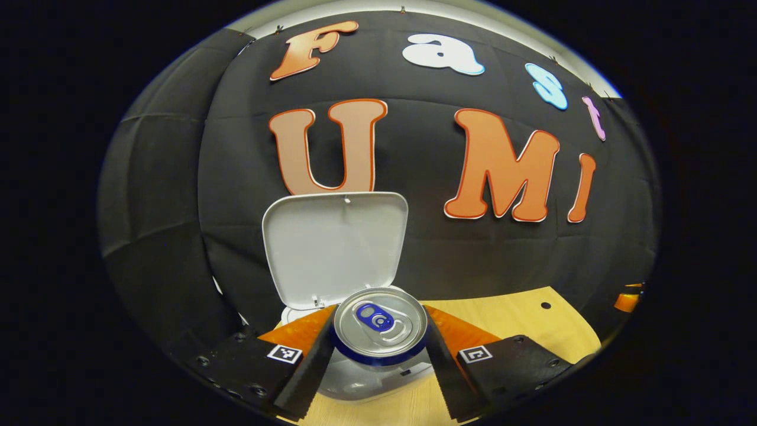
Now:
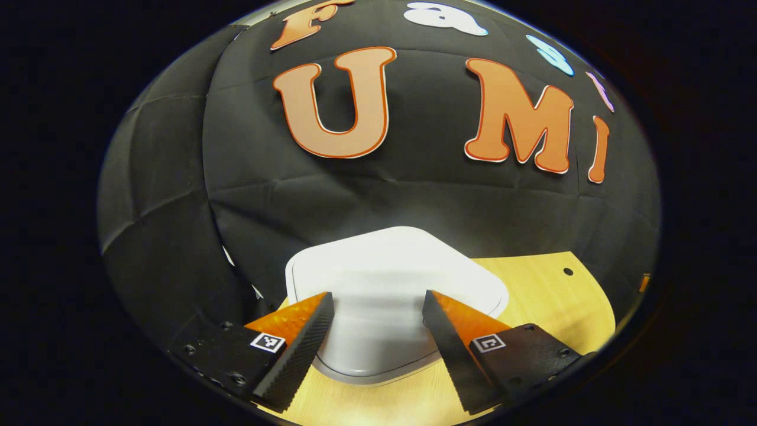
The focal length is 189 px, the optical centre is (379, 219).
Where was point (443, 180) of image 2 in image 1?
[422, 235]
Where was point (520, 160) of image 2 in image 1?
[498, 214]
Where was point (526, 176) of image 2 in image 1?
[502, 228]
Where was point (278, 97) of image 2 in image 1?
[273, 140]
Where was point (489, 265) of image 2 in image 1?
[466, 305]
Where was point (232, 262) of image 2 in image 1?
[220, 292]
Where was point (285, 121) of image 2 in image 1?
[279, 168]
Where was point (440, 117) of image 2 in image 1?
[423, 177]
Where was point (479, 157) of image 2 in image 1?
[458, 216]
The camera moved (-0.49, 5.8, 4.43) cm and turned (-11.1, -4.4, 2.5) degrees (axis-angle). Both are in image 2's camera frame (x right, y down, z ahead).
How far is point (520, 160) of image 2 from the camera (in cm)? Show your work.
Same point in image 1: (498, 214)
Lens distortion: too large to triangulate
Depth by eye ≈ 37.1 cm
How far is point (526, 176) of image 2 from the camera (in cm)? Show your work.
Same point in image 1: (502, 228)
Lens distortion: too large to triangulate
Depth by eye ≈ 39.9 cm
